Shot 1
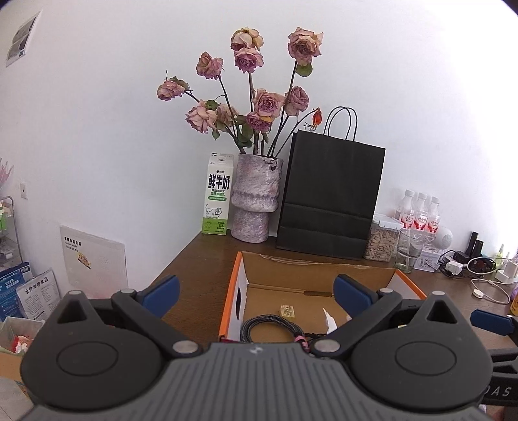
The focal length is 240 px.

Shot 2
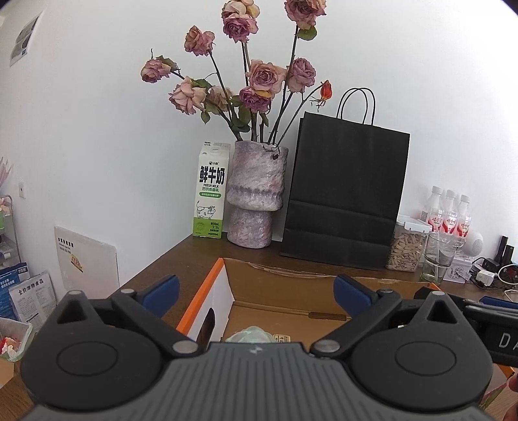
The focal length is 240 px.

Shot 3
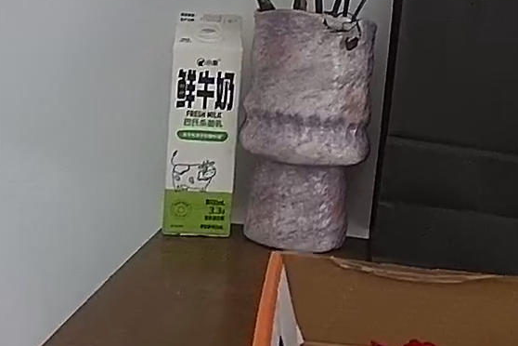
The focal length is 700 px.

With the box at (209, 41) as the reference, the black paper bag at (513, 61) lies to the right in the picture.
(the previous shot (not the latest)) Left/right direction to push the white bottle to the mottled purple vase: left.
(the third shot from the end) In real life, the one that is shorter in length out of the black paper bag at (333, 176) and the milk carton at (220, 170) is the milk carton.
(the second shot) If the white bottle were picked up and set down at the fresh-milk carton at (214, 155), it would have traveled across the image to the left.
